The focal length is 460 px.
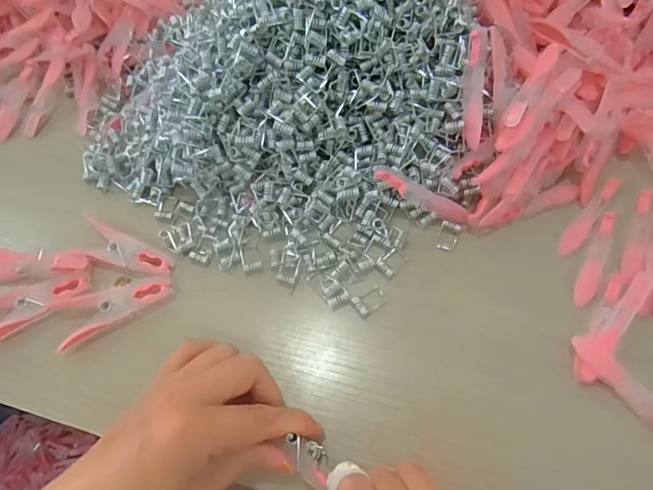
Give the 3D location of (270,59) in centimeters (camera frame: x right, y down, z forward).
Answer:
(-4.1, -13.6, 33.8)

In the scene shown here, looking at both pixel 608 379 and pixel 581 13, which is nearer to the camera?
pixel 608 379

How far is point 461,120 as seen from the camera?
13.01 inches

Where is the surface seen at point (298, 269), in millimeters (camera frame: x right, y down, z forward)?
(-20, 18, 325)

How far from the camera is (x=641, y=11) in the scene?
0.374 meters

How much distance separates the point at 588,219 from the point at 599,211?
1.0 cm

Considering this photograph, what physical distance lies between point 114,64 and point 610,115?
0.411 m

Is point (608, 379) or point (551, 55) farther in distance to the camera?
point (551, 55)

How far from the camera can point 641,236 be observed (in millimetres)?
326

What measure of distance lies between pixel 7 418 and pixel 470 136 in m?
1.017

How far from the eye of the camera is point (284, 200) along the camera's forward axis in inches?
13.37

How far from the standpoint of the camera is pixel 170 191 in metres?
0.361

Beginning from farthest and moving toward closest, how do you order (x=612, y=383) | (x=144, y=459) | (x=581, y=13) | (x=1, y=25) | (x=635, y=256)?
(x=1, y=25)
(x=581, y=13)
(x=635, y=256)
(x=612, y=383)
(x=144, y=459)

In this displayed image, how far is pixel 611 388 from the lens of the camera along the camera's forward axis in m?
0.281

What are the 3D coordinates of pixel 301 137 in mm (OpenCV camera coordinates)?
(-18, -79, 339)

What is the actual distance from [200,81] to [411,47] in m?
0.156

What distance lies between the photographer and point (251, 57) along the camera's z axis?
332 millimetres

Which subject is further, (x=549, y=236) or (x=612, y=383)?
(x=549, y=236)

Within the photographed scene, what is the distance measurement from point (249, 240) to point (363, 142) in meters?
0.113

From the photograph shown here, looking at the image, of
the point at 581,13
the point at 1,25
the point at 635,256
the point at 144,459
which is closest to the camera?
the point at 144,459

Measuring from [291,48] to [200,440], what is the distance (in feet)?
0.866

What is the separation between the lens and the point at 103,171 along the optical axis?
362 millimetres

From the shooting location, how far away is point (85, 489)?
8.88 inches
